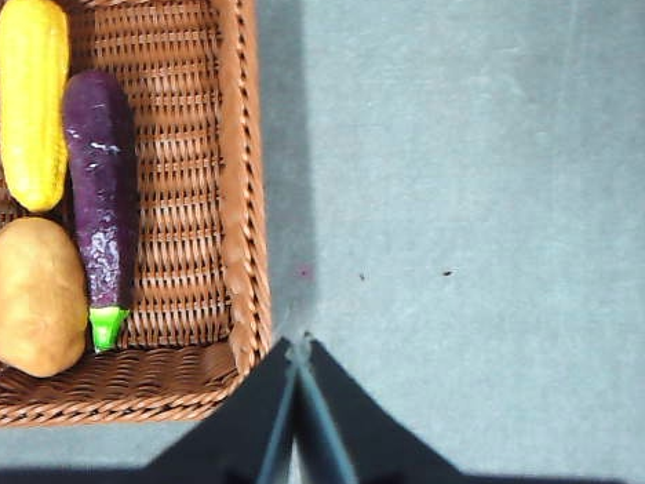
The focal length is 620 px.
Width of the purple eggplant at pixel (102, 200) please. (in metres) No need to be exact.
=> 0.04 metres
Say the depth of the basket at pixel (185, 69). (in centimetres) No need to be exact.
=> 41 centimetres
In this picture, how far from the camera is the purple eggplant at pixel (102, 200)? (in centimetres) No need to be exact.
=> 37 centimetres
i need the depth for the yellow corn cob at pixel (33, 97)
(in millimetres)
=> 374 millimetres
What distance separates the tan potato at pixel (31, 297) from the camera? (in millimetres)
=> 343 millimetres
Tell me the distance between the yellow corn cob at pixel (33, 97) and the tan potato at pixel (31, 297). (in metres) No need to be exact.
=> 0.12 metres
